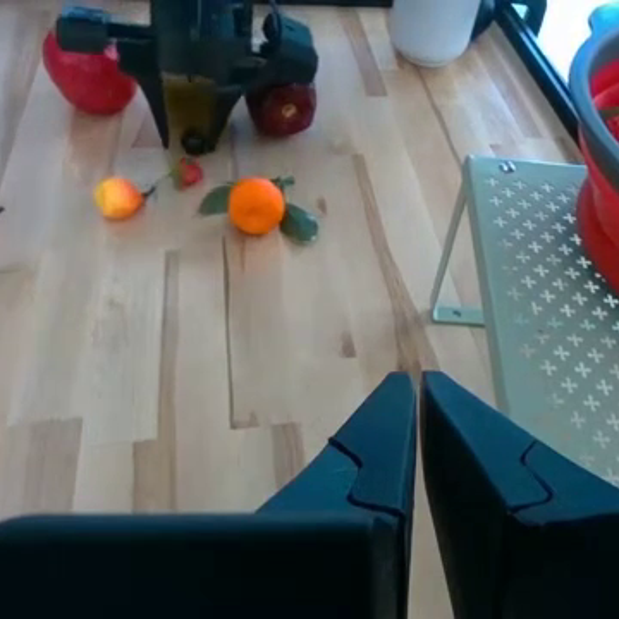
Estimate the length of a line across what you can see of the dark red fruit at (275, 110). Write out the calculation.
True span ≈ 5.7 cm
Endpoints: (250, 110), (313, 110)
Apparent span = 313 − 250 = 63 px
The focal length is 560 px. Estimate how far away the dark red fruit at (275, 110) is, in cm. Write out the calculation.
Distance = focal length × true span / apparent span = 560 × 5.7 / 63 = 50.7 cm
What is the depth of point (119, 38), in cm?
39.6
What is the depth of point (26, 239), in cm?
41.8
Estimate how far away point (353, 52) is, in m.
0.639
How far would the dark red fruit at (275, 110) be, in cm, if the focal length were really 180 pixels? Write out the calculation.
Distance = focal length × true span / apparent span = 180 × 5.7 / 63 = 16.3 cm
